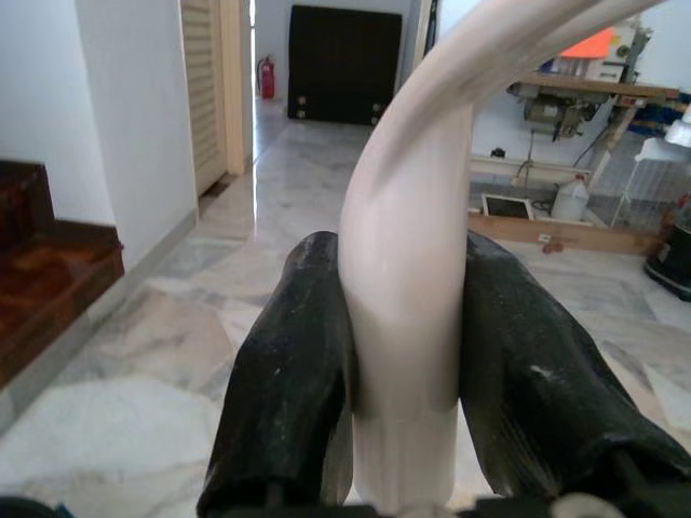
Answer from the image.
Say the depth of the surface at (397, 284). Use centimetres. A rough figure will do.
7 cm, roughly.

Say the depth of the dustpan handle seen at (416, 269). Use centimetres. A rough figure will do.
6 cm, roughly.

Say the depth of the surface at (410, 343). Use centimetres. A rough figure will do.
7 cm, roughly.

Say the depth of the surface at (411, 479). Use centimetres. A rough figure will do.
8 cm, roughly.

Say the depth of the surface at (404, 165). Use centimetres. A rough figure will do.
6 cm, roughly.

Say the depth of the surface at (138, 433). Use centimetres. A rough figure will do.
93 cm, roughly.

